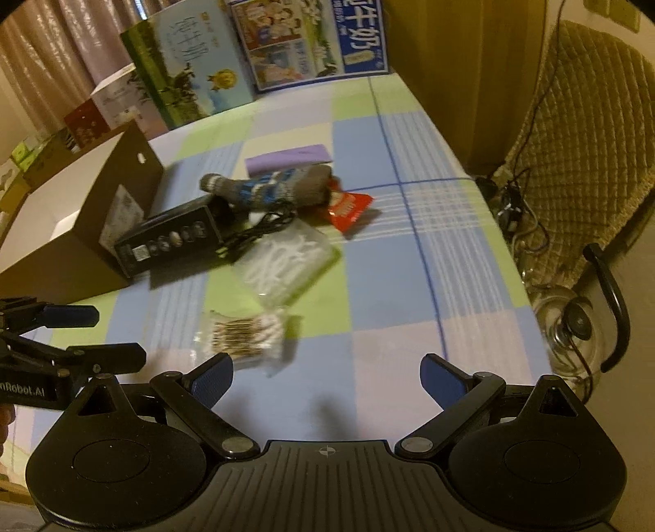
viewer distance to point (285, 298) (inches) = 10.9
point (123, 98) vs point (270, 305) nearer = point (270, 305)
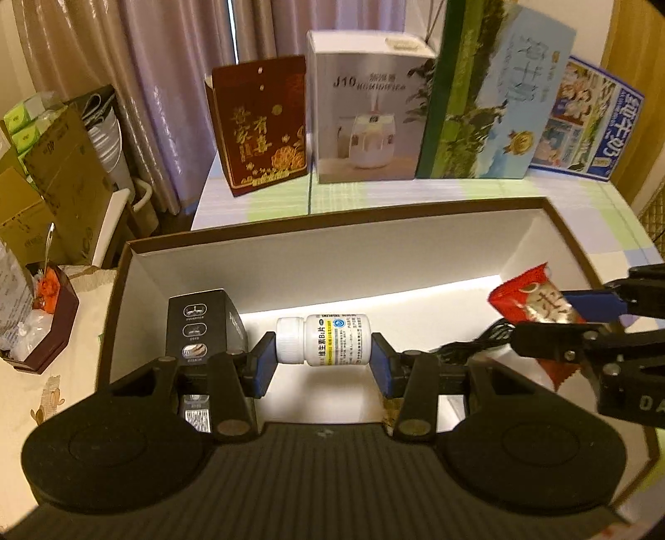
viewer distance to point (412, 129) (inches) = 13.5
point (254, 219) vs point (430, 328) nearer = point (430, 328)
